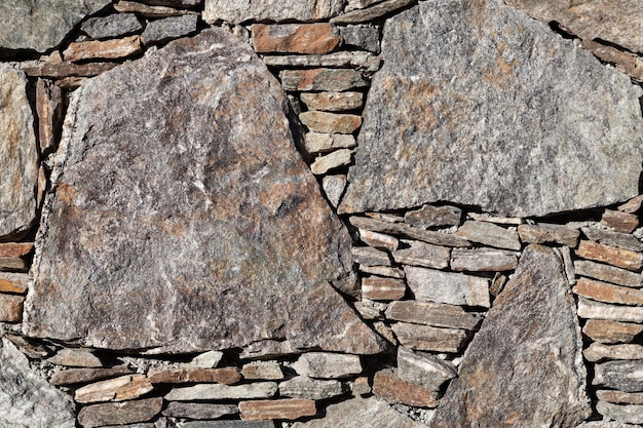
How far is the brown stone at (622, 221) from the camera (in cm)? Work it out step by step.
Endpoints: (601, 217), (638, 224)
True size ≈ 14.6 cm
Apparent size = √((638 − 601)² + (224 − 217)²) = 38 px
Focal length ≈ 800 px
Depth = focal length × true size / apparent size = 800 × 14.6 / 38 = 307.4 cm
